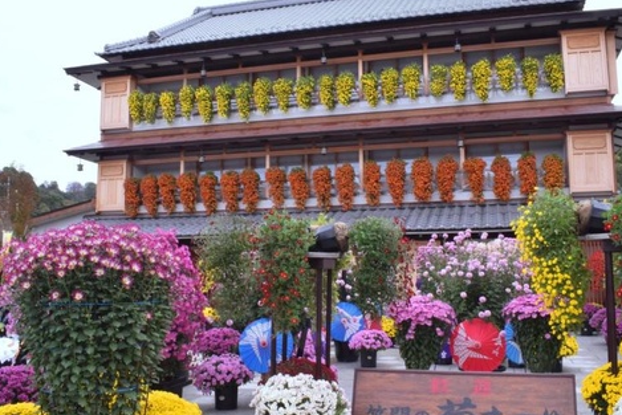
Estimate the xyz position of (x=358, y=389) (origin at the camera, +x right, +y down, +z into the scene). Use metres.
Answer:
(0.54, 2.07, 7.06)

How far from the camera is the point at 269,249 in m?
7.07

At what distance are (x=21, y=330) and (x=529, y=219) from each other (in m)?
5.44

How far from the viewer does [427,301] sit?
10151 mm

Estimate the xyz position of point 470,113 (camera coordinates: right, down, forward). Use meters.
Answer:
(4.91, -2.91, 19.12)

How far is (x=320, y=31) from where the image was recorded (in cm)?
2094

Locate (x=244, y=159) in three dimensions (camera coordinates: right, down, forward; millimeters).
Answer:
(-2378, -1712, 22111)

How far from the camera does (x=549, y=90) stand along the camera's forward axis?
736 inches

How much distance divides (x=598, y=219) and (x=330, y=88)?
14.5 m

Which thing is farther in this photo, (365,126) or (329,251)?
(365,126)

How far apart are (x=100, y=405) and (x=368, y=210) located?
15.2 metres

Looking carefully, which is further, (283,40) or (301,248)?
(283,40)

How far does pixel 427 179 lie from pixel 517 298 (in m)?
9.17

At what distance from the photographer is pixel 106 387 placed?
515 centimetres

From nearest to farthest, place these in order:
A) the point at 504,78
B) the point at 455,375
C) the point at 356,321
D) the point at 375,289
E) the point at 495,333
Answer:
the point at 455,375 < the point at 375,289 < the point at 495,333 < the point at 356,321 < the point at 504,78

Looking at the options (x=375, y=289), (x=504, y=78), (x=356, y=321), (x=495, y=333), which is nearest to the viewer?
(x=375, y=289)

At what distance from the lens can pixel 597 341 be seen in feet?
54.7

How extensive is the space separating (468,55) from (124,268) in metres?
17.2

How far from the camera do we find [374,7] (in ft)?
80.3

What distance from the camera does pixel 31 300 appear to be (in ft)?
17.1

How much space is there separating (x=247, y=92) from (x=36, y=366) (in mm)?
16777

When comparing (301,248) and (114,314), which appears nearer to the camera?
(114,314)

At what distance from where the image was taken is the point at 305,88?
67.3ft
